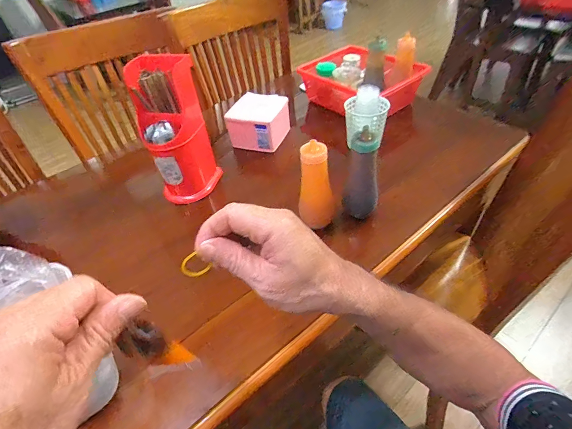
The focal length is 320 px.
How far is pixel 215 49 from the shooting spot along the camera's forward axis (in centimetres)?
101.9

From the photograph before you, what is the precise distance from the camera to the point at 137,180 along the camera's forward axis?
1143mm

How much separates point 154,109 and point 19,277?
361mm

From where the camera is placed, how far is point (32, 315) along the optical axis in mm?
162

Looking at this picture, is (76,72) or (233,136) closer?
(233,136)

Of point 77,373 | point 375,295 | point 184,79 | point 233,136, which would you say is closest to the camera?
point 77,373

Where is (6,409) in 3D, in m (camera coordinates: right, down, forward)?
(-0.124, 0.087, 0.144)

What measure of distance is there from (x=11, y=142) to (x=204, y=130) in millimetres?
748

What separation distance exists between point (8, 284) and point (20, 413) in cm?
37.2

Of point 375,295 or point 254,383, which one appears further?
point 254,383

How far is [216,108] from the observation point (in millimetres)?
1095

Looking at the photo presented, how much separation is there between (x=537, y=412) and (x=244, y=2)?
3.707 feet

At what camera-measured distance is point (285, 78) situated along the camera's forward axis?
3.829ft

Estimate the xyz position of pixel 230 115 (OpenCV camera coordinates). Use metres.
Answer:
(-0.138, -0.246, 0.799)

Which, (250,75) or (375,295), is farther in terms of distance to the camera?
(250,75)

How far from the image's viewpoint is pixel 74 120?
3.172 ft

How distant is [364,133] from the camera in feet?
1.728

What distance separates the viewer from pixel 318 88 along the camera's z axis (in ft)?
2.961

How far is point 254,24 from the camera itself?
1034mm

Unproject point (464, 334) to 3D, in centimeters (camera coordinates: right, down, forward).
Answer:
(17.4, 11.7, 31.5)

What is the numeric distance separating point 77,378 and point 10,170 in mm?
1166

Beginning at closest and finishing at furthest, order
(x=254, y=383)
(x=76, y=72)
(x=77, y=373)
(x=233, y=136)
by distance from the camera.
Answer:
(x=77, y=373) < (x=254, y=383) < (x=233, y=136) < (x=76, y=72)

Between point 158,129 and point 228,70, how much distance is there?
0.558m
